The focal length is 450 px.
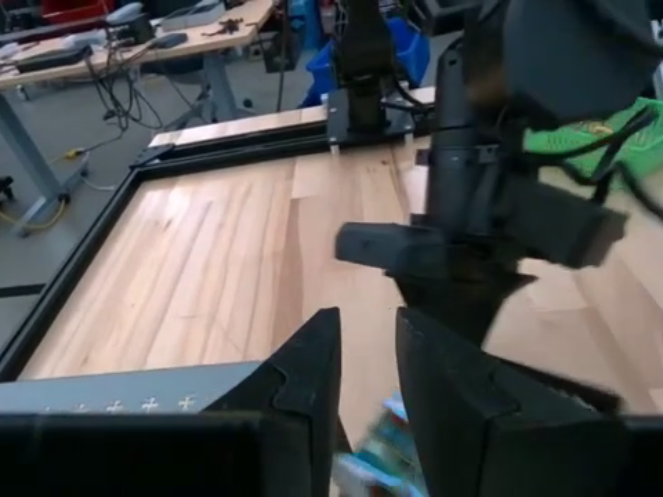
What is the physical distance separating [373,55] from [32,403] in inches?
20.85

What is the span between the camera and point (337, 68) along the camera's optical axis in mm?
598

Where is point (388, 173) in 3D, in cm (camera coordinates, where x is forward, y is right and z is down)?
(59.1, 7.5, -9.9)

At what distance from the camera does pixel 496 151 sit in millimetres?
232

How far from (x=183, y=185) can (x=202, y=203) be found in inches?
2.97

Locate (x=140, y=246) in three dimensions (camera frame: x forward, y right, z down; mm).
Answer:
(566, -243, -3)

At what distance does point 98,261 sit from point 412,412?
0.561m

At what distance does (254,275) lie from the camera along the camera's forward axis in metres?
0.479

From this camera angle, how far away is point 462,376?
70 millimetres

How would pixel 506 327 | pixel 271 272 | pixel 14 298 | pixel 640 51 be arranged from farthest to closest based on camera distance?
pixel 14 298
pixel 271 272
pixel 506 327
pixel 640 51

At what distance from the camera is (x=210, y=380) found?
18.8 centimetres

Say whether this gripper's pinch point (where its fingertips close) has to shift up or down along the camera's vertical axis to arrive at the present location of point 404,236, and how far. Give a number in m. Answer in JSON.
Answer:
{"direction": "up", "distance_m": 0.026}

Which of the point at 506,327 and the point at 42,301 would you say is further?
the point at 42,301

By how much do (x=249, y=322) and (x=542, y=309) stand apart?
262 millimetres

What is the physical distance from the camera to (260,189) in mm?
618

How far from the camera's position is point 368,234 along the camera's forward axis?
23.0cm

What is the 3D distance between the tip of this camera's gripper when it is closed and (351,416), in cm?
24.5

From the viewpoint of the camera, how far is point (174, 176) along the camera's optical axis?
0.701 m

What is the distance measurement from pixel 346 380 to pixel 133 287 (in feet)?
0.929

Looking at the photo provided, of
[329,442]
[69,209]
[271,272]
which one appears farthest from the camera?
[69,209]

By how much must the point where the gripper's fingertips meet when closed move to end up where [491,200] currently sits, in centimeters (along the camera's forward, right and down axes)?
(12.6, 7.4, -4.5)

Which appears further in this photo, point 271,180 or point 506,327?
point 271,180

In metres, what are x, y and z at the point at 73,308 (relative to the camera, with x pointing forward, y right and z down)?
(0.494, -0.288, 0.067)

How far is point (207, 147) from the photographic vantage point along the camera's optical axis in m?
0.722

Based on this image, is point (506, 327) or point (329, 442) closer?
point (329, 442)

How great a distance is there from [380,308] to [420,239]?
0.186m

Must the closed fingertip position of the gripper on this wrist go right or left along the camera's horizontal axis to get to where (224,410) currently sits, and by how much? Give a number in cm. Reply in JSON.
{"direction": "left", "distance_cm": 2.4}
